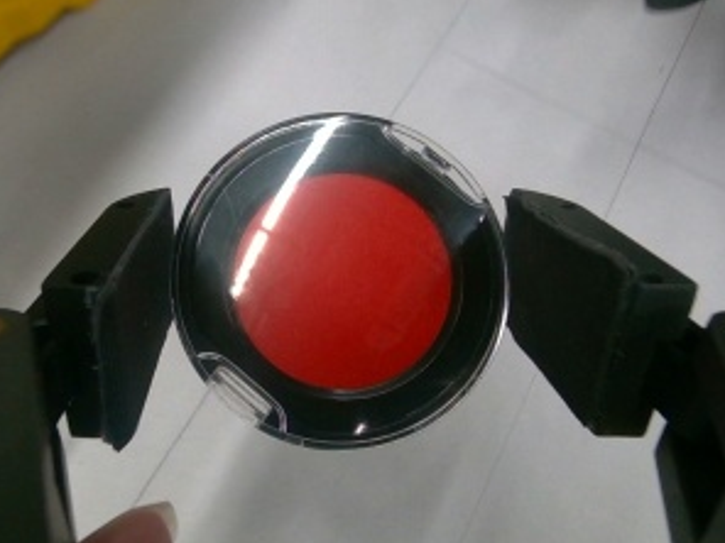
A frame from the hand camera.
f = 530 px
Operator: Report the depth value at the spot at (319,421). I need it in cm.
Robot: around 8.6 cm
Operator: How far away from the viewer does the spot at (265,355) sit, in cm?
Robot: around 8.6 cm
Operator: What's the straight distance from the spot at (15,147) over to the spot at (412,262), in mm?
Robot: around 181 mm
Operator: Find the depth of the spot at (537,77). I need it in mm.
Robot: around 239 mm
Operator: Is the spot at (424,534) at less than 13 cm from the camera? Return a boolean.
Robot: false
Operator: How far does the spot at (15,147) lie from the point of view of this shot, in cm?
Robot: around 19.3 cm
